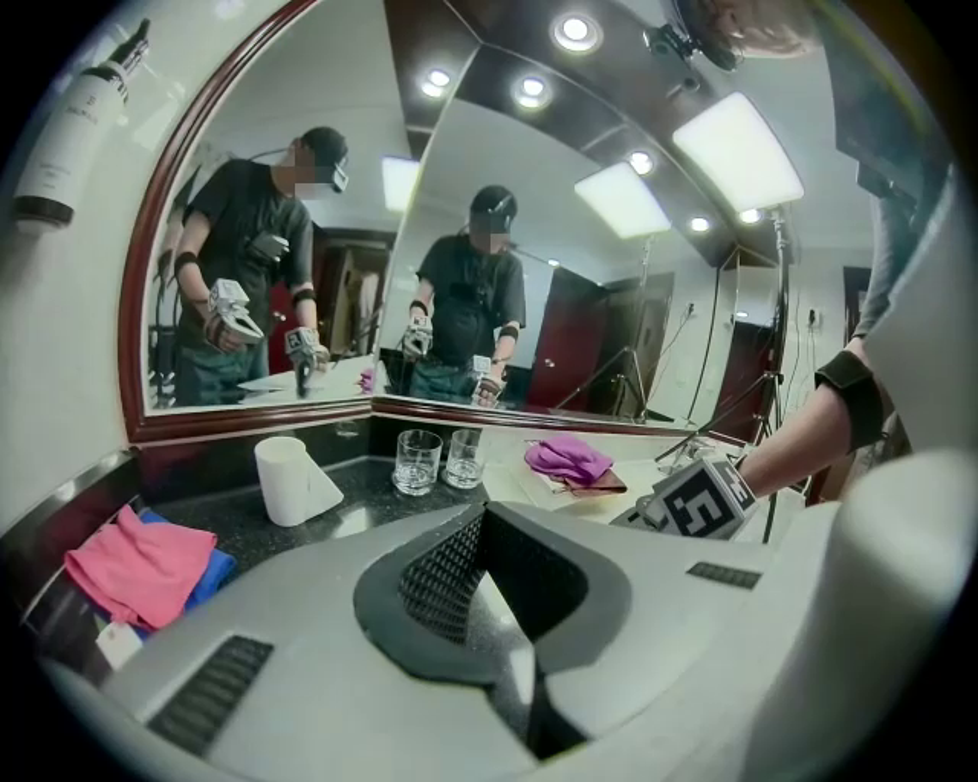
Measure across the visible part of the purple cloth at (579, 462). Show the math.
True size ≈ 15.1 cm
Opposite edges: (533, 446), (605, 471)
Size in the image = √((605 - 533)² + (471 - 446)²) = 76 px
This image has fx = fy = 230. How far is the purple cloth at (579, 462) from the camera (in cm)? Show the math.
Depth = focal length × true size / size in the image = 230 × 15.1 / 76 = 45.7 cm
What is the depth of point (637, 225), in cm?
84.1
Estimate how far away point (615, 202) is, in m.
0.78
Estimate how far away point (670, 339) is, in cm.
138.6
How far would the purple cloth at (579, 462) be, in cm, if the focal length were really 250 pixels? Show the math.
Depth = focal length × true size / size in the image = 250 × 15.1 / 76 = 49.7 cm
